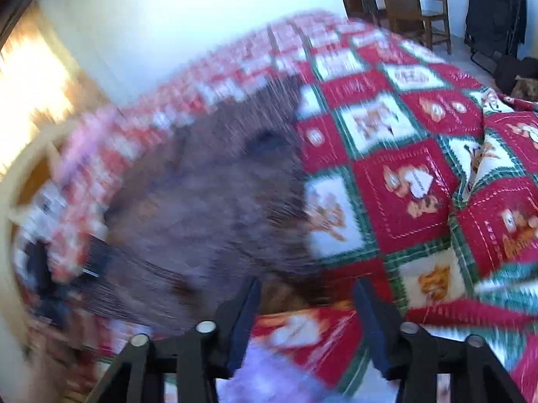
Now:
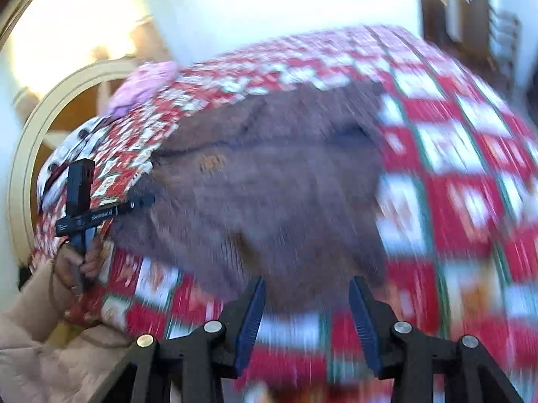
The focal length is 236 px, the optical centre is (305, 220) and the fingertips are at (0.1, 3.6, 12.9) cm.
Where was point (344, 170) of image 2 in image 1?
[263, 183]
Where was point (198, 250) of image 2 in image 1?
[153, 303]
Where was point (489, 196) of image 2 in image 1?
[431, 162]
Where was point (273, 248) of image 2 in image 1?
[211, 285]
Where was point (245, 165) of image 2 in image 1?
[177, 204]
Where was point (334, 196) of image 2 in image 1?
[256, 216]
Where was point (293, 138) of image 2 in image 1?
[214, 163]
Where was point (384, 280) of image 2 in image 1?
[325, 294]
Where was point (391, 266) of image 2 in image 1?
[329, 275]
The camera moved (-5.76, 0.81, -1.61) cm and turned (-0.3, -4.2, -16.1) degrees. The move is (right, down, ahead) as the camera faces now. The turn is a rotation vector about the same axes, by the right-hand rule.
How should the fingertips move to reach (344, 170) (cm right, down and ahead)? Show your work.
In image 1: (263, 183)
Lens distortion: small
Corrected for the turn = (263, 183) rotated by (0.3, 4.2, 16.1) degrees = (292, 174)
Shift in x = 292 − 344 = -52 px
Pixels from centre = 292 − 305 = -13 px
Depth = (focal length × move right − pixels from centre × move ahead) ÷ shift = (236 × (-5.76) − (-13) × (-1.61)) ÷ (-52) = (-1359.36 − 20.93) ÷ (-52) = -1380.29 ÷ (-52) = 26.5 cm
Right of the camera ≈ 4.5 cm
Down from the camera ≈ -5.8 cm
From the fingertips = (right, down, depth) − fingertips = (4.5, -5.8, 26.5) − (0.1, 3.6, 12.9) = (4.4, -9.4, 13.6) cm
Between the fingers? no
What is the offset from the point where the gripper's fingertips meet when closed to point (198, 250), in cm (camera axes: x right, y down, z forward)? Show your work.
In image 1: (153, 303)
Lens distortion: too large to triangulate
Depth ≈ 25.8 cm
Right of the camera ≈ -12.7 cm
Down from the camera ≈ 3.5 cm
From the fingertips = (right, down, depth) − fingertips = (-12.7, 3.5, 25.8) − (0.1, 3.6, 12.9) = (-12.8, -0.1, 12.9) cm
Between the fingers? no
